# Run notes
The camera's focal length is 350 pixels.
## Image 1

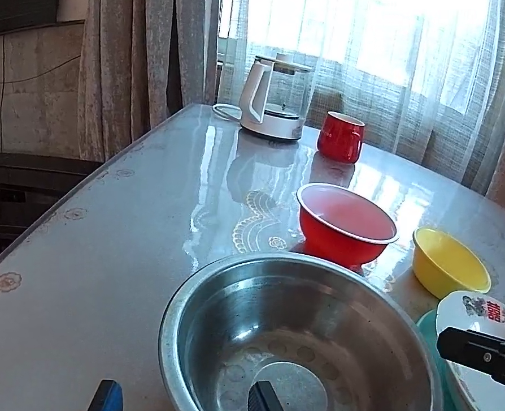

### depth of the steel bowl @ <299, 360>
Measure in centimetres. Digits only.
23.2

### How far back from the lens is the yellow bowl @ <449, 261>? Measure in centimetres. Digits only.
41.0

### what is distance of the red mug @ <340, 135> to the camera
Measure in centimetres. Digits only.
66.7

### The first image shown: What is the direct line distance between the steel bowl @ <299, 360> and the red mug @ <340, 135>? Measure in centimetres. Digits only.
52.1

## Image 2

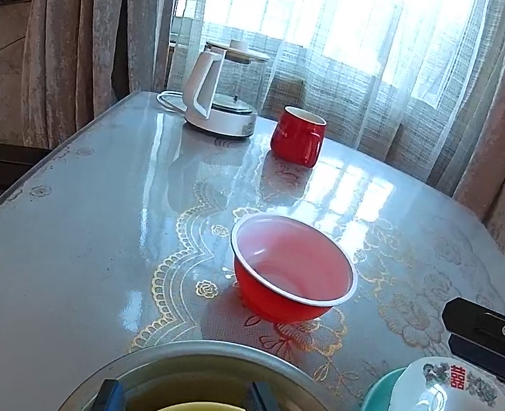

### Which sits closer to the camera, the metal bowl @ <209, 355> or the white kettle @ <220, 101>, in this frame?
metal bowl

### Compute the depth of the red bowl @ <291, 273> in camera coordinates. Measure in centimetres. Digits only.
34.4

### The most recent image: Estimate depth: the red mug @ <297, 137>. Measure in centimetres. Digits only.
59.7

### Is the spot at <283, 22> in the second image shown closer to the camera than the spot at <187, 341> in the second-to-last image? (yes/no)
no

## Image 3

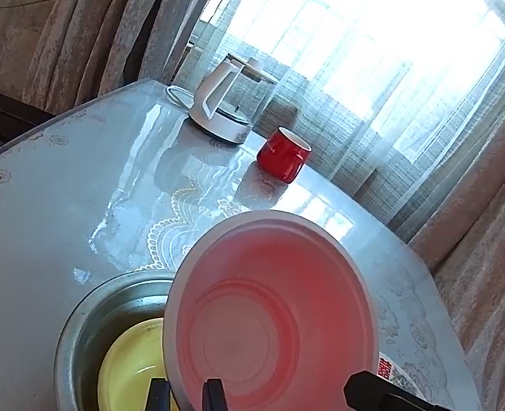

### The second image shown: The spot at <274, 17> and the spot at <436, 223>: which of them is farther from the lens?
spot at <274, 17>

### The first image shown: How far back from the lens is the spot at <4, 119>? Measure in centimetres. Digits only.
130.0

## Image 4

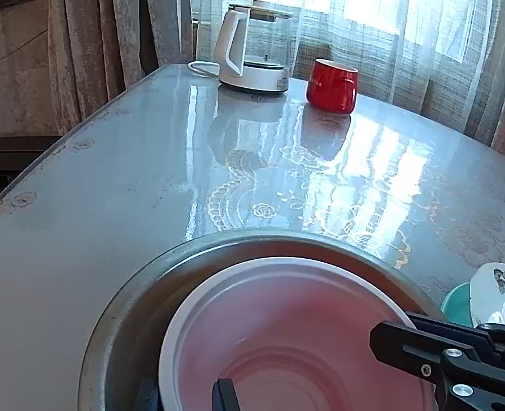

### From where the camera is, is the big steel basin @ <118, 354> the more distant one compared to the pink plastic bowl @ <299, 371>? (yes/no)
no

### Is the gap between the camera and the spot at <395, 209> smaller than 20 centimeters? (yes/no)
no

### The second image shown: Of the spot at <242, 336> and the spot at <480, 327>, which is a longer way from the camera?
spot at <242, 336>

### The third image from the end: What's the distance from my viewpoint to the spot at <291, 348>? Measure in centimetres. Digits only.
27.2

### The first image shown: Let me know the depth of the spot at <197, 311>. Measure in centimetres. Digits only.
19.7

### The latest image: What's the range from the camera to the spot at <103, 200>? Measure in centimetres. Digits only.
28.3

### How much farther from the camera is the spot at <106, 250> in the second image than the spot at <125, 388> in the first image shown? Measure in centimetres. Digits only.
11.8

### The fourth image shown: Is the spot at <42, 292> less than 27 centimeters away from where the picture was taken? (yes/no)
yes

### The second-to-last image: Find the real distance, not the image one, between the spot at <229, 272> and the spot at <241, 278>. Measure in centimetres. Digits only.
0.9

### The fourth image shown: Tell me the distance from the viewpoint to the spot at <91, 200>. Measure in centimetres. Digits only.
28.2

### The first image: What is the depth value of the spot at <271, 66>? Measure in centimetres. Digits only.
64.3

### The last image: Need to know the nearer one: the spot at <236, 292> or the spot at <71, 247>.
spot at <236, 292>

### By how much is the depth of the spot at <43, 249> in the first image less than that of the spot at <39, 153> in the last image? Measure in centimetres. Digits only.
79.8

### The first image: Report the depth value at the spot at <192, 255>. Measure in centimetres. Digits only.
31.9

